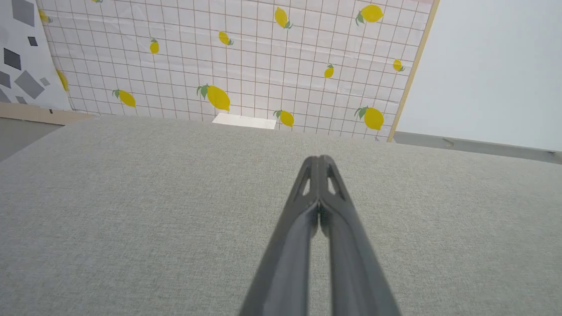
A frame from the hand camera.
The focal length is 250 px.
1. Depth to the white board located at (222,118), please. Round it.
91 cm
